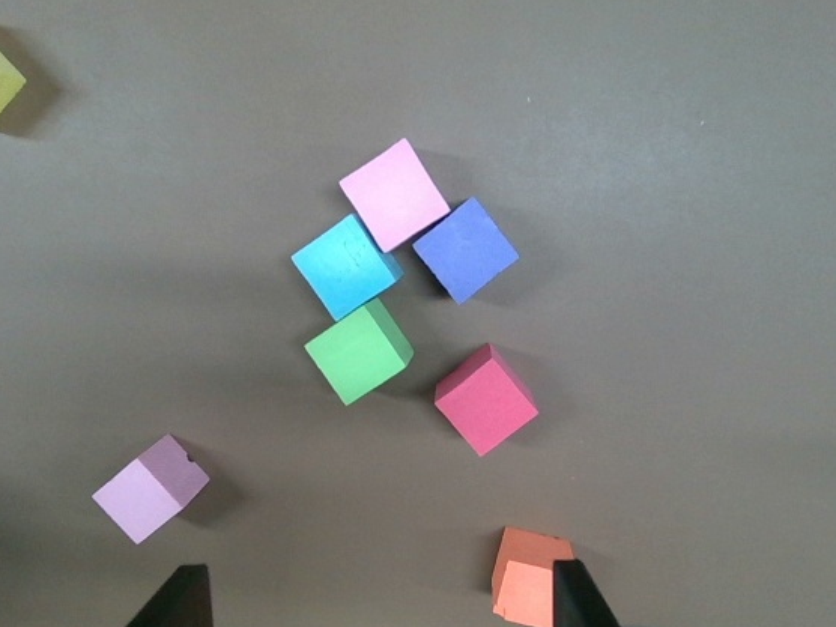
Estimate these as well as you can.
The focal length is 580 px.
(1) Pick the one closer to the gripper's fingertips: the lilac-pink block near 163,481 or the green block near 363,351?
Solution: green block
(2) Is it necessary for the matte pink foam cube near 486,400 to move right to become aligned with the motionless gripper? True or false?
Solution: false
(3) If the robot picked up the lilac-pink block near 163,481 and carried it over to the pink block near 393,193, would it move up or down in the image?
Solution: up
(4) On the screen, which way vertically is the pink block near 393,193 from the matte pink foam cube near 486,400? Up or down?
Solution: up
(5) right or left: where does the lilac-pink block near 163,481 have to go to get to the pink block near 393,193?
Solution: right
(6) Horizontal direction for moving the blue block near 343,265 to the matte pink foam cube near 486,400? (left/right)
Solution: right
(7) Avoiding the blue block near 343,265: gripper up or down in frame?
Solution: down
